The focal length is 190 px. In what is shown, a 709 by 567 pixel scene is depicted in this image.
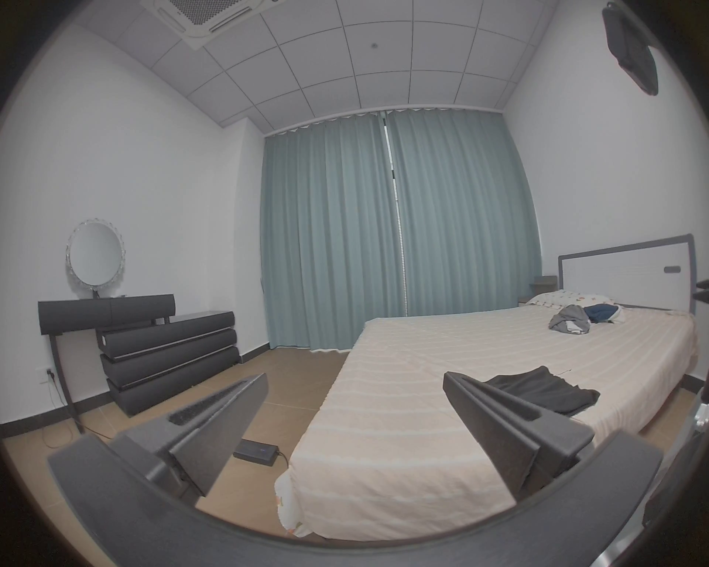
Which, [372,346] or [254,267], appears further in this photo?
[254,267]

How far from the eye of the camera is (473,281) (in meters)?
1.773

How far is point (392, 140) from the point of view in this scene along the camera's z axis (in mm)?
1891

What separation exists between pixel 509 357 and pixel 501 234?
171.6 cm

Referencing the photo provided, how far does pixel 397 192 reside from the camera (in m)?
1.892

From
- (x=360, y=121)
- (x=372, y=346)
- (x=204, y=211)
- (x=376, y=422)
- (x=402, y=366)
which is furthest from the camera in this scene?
(x=360, y=121)

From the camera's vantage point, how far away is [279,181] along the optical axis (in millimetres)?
2150

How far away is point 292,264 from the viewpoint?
6.936ft

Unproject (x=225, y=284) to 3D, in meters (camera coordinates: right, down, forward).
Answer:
(-1.313, 0.001, 1.753)

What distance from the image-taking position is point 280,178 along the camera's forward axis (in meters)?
2.148

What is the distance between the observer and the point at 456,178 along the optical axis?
177.9 cm

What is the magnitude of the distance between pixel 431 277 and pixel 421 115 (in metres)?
2.044

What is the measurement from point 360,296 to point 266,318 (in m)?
1.179

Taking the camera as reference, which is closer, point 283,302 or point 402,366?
point 402,366

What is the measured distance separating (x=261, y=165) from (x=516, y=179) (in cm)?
321.5

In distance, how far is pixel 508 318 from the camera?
1.127m

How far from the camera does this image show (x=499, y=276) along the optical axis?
172.5cm

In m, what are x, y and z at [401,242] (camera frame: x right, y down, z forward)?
(0.489, -0.425, 1.897)

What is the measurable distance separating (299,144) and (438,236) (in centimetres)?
207.9

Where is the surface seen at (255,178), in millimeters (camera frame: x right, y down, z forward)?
(-1236, -1334, 2068)

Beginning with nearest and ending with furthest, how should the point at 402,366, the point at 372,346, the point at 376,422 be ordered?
1. the point at 376,422
2. the point at 402,366
3. the point at 372,346

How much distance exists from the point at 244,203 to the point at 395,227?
5.610 ft

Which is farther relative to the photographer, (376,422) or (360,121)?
(360,121)
